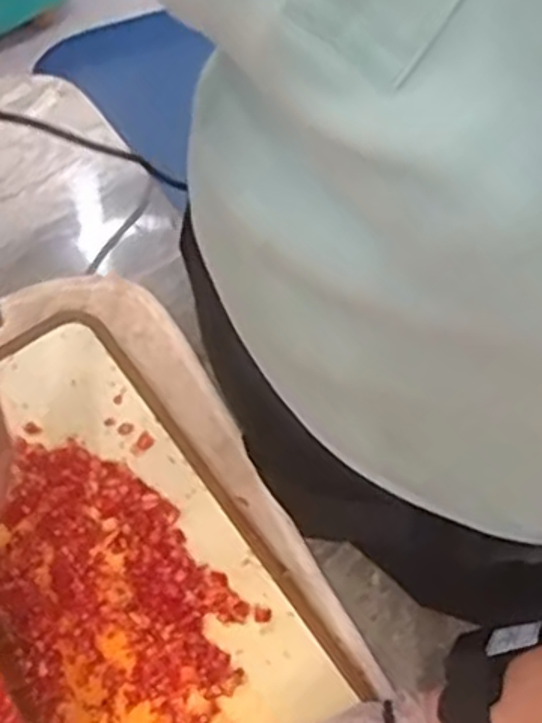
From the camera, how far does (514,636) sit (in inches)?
16.68

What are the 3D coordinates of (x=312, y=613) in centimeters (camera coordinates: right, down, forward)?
(2.3, 13.8, 46.6)

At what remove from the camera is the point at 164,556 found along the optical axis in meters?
0.456

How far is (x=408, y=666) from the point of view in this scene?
1.528ft

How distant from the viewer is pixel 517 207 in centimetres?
16.8

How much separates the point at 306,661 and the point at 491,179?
334 millimetres

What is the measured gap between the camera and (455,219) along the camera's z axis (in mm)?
180

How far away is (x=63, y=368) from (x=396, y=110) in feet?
1.183

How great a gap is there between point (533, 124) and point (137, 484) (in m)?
0.350

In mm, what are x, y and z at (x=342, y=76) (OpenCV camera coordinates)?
(13, -52, 185)

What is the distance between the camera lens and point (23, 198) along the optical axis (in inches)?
22.63

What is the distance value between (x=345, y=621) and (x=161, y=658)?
105mm

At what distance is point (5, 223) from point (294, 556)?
0.896ft

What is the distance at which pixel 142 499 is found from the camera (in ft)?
1.551

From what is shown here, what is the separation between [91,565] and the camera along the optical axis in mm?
455

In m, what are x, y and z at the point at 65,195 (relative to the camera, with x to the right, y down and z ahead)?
(-0.129, -0.098, 0.576)

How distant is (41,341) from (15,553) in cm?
12.8

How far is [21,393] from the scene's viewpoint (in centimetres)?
49.7
